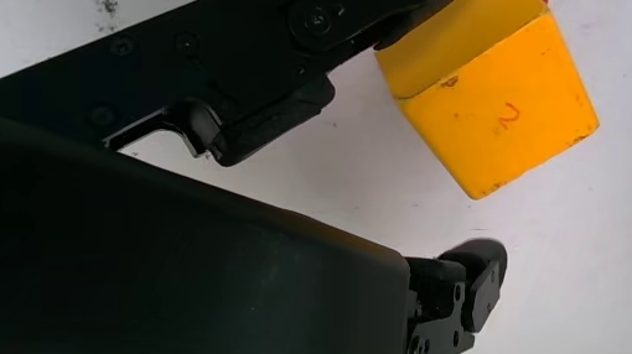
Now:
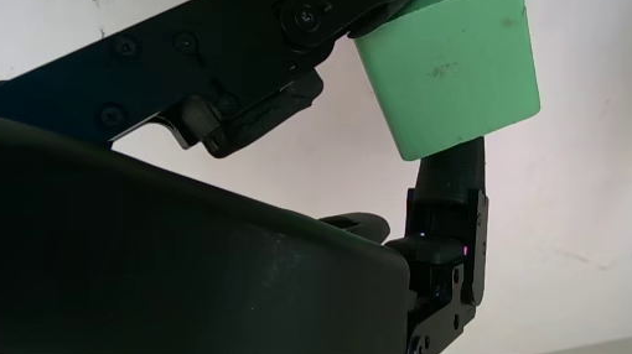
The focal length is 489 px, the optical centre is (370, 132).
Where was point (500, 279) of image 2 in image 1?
out of view
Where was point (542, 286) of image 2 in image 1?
out of view
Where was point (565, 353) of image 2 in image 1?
out of view
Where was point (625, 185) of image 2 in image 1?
out of view
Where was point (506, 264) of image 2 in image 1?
out of view
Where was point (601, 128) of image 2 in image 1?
out of view
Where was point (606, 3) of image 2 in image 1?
out of view
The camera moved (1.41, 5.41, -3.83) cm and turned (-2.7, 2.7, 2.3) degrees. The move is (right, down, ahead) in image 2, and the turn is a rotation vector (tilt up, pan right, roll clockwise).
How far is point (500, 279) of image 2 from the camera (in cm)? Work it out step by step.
Match in image 1: out of view, so can't triangulate
Depth by eye ≈ 52.2 cm
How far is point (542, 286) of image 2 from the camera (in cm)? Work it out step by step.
Match in image 1: out of view, so can't triangulate
Depth by eye ≈ 55.5 cm
